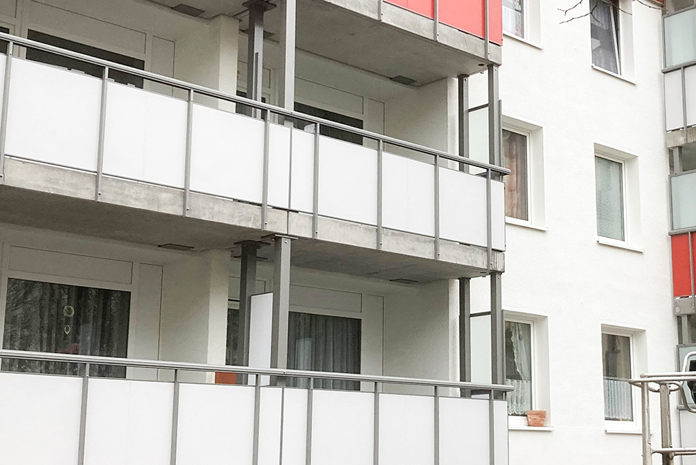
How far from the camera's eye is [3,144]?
1139 cm

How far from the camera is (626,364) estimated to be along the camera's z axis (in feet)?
63.1

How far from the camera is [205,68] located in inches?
577

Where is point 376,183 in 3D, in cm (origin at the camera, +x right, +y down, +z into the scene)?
(35, -58, 1443)

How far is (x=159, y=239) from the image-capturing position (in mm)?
13784

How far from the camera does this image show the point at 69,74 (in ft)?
38.9

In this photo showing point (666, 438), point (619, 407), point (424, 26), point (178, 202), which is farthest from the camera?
point (619, 407)

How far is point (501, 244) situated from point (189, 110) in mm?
4892

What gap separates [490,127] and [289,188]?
3862mm

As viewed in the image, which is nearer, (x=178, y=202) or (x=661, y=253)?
(x=178, y=202)

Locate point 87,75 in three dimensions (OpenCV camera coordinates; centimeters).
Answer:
(-252, -153, 1209)

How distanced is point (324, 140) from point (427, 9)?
2.67 meters

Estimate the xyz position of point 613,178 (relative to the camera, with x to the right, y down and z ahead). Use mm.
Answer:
(4438, -906, 19844)

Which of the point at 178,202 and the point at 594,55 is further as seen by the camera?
the point at 594,55

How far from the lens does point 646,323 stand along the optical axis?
19282 mm

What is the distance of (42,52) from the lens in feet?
46.1

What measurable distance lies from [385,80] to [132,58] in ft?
13.0

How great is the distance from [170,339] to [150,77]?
3486mm

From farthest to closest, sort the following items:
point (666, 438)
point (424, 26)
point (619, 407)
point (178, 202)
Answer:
point (619, 407) → point (424, 26) → point (178, 202) → point (666, 438)

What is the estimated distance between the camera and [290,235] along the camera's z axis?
1346 cm

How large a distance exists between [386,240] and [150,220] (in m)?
2.96

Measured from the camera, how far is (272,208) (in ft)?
43.7
